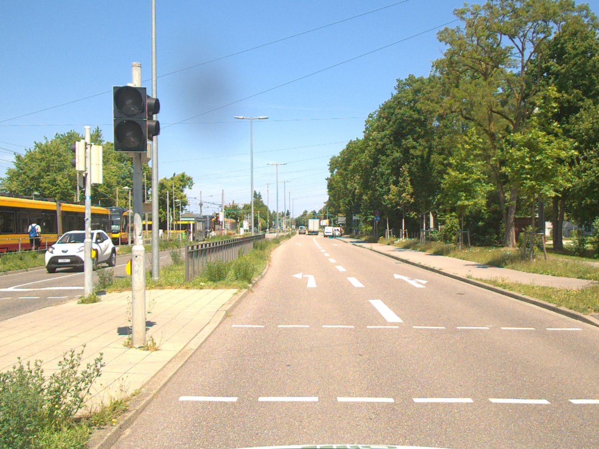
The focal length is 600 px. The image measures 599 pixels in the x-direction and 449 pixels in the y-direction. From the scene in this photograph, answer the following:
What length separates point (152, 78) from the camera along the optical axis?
15073mm

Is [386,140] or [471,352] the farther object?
[386,140]

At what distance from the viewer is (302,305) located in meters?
12.0

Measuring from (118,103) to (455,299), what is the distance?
27.9 ft

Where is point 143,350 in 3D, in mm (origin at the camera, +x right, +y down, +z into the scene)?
(-1863, 1437, 7315)

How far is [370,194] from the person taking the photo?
231 feet

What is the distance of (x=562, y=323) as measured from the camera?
388 inches

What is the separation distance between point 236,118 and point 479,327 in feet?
111

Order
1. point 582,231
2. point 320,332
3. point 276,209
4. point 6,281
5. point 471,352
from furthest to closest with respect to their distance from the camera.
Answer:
point 276,209
point 582,231
point 6,281
point 320,332
point 471,352

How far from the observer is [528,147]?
20.2 meters

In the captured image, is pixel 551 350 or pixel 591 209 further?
pixel 591 209

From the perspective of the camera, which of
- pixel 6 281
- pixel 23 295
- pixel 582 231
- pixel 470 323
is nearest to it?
pixel 470 323

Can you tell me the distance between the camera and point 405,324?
9.56m

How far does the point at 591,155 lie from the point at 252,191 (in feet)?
69.4

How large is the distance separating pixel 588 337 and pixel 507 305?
3.36 metres

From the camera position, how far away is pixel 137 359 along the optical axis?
22.7 feet

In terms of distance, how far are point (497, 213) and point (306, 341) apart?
37296mm

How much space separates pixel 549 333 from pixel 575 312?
194 centimetres

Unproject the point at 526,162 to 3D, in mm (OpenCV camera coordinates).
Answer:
(7880, -2035, 20701)

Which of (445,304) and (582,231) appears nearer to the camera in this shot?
(445,304)

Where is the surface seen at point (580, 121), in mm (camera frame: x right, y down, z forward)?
(15880, -5518, 33652)

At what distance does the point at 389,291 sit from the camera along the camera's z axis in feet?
48.0

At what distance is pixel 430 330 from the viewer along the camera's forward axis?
29.9 ft
